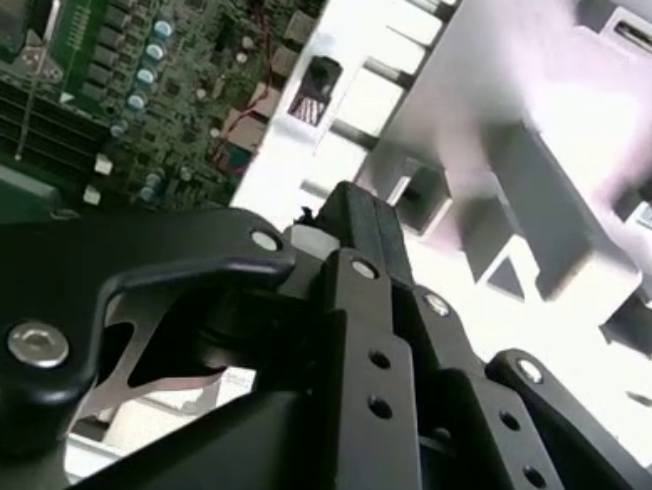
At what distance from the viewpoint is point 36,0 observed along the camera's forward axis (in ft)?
1.058

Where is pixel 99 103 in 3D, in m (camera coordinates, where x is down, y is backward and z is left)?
(-0.074, -0.349, 0.119)

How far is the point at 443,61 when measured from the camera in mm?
352

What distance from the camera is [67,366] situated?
7.1cm

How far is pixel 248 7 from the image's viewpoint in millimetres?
323

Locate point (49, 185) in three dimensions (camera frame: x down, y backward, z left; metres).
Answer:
(-0.034, -0.372, 0.157)

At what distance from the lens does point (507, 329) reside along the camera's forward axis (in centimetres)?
44.6

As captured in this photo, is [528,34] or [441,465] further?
[528,34]

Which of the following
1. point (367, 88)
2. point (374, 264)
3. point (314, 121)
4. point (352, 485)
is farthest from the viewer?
point (367, 88)

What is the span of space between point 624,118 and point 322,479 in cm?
35.1

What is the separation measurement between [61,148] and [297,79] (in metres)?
0.216

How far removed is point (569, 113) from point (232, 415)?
0.331 meters

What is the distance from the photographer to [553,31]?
0.343 m

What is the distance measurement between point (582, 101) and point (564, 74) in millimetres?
19

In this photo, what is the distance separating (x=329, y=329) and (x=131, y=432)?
191 mm

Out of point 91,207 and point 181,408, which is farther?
point 91,207

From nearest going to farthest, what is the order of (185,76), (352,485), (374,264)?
(352,485) → (374,264) → (185,76)

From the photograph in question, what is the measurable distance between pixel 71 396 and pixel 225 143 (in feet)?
0.983

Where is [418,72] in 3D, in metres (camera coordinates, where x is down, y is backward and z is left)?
(-0.092, -0.361, -0.049)

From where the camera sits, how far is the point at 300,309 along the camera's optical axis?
0.109m

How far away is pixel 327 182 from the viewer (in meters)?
0.393

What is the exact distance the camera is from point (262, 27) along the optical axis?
32.7 cm

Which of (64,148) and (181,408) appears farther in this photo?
(64,148)
